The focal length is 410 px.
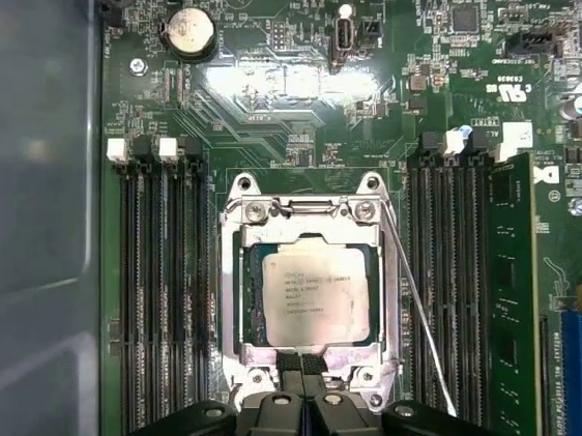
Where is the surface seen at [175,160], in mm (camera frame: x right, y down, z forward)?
(-47, -24, 165)

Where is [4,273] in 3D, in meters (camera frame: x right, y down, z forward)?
(-0.084, 0.016, 0.116)

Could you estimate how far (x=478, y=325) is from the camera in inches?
7.17

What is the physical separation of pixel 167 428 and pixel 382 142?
0.142 meters

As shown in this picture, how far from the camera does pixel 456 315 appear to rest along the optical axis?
0.182 meters

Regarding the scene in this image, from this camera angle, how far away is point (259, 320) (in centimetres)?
17.4

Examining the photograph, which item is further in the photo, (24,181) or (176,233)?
(176,233)

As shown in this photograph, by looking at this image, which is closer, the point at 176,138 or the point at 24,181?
the point at 24,181

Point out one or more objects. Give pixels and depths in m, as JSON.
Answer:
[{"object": "green motherboard", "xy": [288, 96], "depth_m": 0.184}]

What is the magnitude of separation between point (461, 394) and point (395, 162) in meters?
0.106

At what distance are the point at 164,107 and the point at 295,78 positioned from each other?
6.0 centimetres

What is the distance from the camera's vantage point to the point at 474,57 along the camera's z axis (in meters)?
0.189

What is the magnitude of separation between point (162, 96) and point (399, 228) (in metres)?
0.121

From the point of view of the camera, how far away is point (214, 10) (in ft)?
0.602

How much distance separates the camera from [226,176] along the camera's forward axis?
0.181 meters

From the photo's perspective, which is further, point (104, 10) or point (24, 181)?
point (104, 10)

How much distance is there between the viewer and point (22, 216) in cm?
12.5

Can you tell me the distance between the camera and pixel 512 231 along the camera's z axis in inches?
6.47
